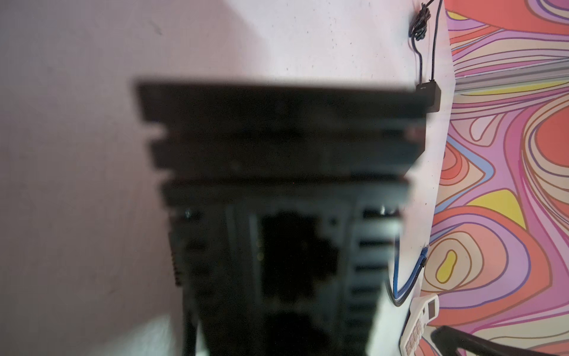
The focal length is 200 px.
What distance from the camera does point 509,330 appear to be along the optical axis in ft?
1.57

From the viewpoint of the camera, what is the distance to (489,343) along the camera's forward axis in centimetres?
13.5

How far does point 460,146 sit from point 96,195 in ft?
2.67

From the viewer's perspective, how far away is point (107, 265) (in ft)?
0.23

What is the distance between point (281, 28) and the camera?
0.375 ft

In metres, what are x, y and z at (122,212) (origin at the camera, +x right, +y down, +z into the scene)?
(-0.060, 0.013, 0.073)

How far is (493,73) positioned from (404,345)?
2.356 ft

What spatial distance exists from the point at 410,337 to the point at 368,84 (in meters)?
0.52

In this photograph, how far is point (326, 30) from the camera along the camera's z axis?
0.14 meters

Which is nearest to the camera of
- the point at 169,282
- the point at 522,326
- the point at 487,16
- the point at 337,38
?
the point at 169,282

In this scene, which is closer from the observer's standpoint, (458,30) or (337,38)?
(337,38)

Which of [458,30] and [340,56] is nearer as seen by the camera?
[340,56]

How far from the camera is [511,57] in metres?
0.51

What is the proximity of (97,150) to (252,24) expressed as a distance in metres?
0.09

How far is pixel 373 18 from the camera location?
192 millimetres

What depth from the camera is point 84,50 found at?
0.202 ft

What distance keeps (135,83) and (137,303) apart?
7.9cm

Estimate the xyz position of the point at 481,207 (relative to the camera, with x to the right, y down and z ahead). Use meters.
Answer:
(0.541, 0.085, 0.553)

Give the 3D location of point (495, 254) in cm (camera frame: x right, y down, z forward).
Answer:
(54.3, 19.5, 51.8)

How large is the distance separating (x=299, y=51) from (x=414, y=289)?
23.29 inches

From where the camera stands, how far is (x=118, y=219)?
0.237ft

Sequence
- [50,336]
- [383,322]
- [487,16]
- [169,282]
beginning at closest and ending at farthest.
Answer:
[50,336] < [169,282] < [383,322] < [487,16]

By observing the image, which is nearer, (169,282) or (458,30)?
(169,282)
